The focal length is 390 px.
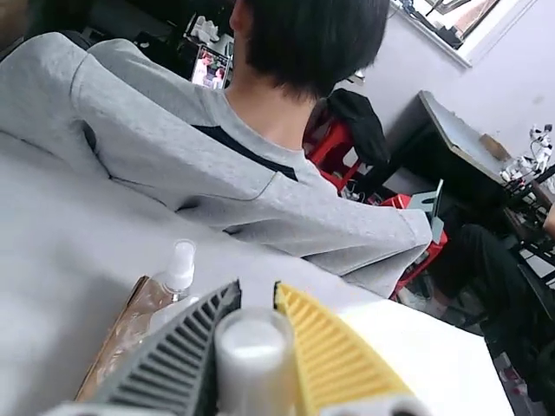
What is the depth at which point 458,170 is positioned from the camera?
2.191 metres

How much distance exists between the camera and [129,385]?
0.082 metres

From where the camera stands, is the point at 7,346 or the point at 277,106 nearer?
the point at 7,346

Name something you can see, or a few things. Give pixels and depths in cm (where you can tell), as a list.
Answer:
- window [452, 16]
- dark workbench [459, 139]: 203.3 cm

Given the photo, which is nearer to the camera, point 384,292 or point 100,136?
point 100,136

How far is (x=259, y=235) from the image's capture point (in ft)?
1.694

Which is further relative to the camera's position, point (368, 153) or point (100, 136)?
point (368, 153)

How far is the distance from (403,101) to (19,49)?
236.8 cm

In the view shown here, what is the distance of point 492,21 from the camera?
6.993 feet

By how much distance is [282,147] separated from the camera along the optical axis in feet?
1.659

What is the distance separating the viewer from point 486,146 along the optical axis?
231.1 centimetres

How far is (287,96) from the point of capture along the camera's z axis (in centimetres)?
47.2

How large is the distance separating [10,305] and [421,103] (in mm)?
2454

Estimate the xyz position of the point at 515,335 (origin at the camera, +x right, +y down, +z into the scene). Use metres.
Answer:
(0.915, 0.492, 1.518)

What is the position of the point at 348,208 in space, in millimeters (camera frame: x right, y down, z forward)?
(78, 0, 440)

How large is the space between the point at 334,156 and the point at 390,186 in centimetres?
50.4

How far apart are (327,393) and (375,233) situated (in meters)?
0.389

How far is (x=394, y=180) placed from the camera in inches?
94.27
